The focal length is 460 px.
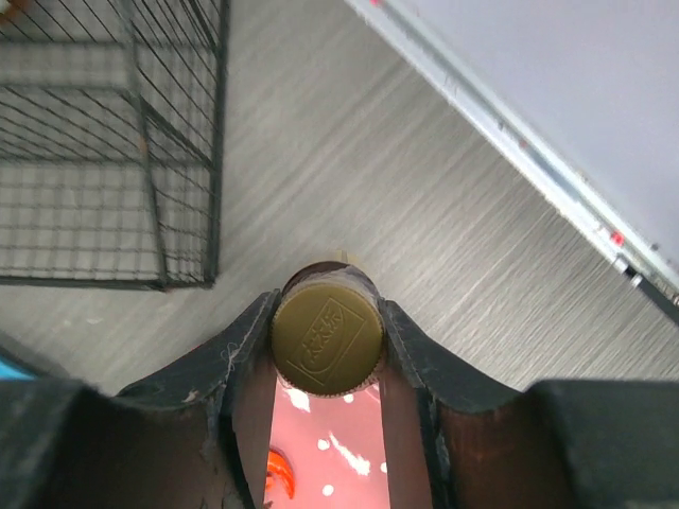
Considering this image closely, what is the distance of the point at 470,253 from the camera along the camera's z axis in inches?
12.36

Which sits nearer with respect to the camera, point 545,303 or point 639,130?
point 639,130

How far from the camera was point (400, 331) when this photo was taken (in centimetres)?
11.0

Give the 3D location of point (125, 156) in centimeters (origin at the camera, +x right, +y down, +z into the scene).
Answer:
(-14.7, -6.7, 31.3)

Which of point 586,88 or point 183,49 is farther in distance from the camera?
point 183,49

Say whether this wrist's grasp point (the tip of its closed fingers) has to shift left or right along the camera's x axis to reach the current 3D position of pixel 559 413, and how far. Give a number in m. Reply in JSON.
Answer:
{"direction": "right", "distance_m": 0.020}

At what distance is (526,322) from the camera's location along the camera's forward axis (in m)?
0.31

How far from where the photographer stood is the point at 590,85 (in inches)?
11.02

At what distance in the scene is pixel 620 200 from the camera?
345 mm

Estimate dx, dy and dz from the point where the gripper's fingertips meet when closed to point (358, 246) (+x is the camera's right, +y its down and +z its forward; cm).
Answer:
(1.6, -2.3, 16.4)

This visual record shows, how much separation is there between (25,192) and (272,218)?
17.2 centimetres

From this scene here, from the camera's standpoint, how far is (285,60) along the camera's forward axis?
1.049ft

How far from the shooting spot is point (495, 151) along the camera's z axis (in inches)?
12.50

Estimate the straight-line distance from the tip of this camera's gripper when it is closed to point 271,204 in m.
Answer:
0.18

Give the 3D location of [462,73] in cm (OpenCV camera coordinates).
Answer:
(9.3, -13.8, 34.9)

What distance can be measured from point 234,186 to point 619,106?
0.25 metres

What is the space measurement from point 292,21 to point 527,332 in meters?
0.27

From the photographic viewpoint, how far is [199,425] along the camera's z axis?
0.06 metres

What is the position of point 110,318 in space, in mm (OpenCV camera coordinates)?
(-156, 44, 311)

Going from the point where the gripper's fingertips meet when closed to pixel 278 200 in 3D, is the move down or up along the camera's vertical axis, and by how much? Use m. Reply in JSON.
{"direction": "up", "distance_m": 0.054}

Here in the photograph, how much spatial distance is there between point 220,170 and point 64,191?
0.359ft

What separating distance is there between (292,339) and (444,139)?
9.55 inches

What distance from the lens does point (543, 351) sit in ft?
1.02

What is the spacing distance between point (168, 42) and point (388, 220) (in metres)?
0.20

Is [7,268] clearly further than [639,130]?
Yes
